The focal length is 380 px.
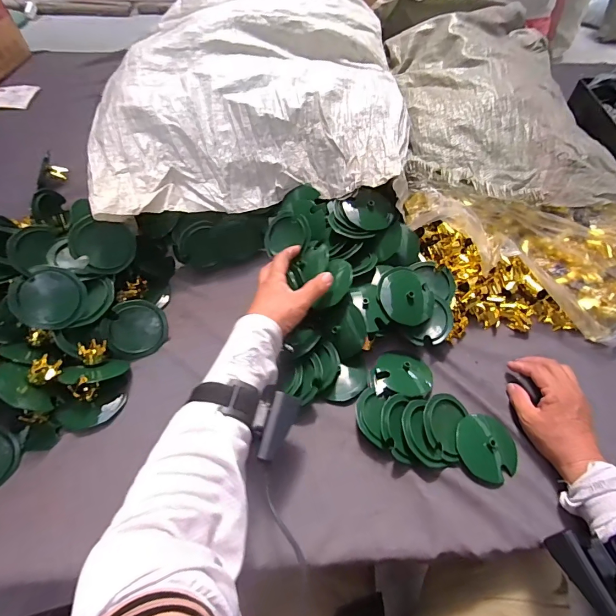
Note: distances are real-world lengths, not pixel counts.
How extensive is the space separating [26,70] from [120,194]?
0.847 meters

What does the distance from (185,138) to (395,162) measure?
1.011 ft

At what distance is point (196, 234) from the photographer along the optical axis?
0.599 m

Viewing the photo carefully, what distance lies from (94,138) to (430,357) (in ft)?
1.835

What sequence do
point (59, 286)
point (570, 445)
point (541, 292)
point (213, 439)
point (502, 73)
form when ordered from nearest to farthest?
point (213, 439)
point (570, 445)
point (59, 286)
point (541, 292)
point (502, 73)

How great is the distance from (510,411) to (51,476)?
552mm

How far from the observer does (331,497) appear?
16.69 inches

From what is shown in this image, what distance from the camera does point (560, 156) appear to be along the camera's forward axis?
0.574 m

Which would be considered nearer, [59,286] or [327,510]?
[327,510]

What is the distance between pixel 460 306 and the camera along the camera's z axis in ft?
1.793

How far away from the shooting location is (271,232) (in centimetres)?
56.1

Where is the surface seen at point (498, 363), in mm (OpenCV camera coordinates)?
(269, 78, 511)

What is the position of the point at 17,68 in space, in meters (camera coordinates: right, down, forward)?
(-0.732, -0.610, 0.995)

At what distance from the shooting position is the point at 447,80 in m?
0.679

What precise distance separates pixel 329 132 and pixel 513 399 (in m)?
0.461

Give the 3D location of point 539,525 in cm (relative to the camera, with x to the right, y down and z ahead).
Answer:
(24.8, 23.1, 39.2)

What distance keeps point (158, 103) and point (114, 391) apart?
40.1 centimetres

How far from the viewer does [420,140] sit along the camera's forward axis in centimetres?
62.4

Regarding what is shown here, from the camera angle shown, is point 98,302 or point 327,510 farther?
point 98,302

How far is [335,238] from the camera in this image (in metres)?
0.568

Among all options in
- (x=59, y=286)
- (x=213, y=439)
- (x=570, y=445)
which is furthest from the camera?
(x=59, y=286)

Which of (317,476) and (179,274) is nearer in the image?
(317,476)

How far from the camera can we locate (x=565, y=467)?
0.392m
